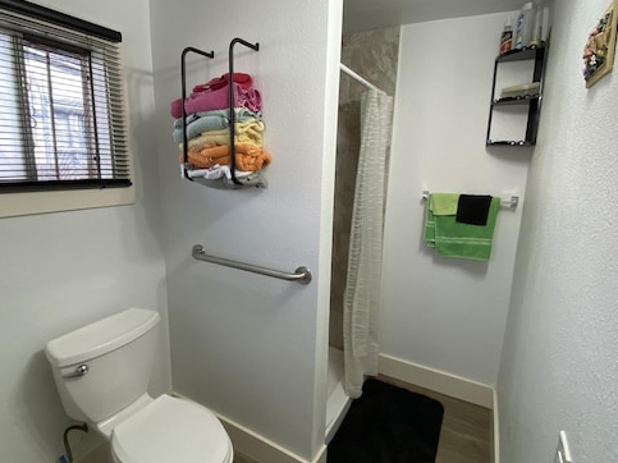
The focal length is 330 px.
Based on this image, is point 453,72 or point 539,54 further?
point 453,72

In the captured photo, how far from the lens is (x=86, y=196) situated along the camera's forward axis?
137cm

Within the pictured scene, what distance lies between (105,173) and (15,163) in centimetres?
33

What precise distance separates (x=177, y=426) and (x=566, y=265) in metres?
1.42

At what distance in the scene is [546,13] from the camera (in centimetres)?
154

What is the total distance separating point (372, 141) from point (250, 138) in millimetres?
816

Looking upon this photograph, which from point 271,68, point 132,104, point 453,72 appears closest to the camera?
point 271,68

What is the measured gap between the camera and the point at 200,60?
1412 millimetres

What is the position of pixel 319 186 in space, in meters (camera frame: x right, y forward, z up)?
(0.04, 1.26, 0.18)

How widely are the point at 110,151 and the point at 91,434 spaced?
134 cm

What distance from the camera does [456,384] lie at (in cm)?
214

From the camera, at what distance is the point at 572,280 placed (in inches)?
30.0

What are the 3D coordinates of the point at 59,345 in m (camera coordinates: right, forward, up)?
(-0.97, 1.25, -0.44)

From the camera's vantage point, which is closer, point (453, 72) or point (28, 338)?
point (28, 338)

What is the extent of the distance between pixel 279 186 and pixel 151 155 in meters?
0.77

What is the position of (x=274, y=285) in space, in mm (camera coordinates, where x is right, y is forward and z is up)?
(-157, 1458, -239)

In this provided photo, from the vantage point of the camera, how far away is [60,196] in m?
1.29

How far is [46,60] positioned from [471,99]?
2030mm

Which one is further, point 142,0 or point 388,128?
point 388,128

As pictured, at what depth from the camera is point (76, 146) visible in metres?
1.33

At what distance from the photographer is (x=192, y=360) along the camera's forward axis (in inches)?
71.7

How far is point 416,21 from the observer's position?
6.11 ft

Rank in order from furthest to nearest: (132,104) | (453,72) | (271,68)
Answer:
(453,72) > (132,104) > (271,68)
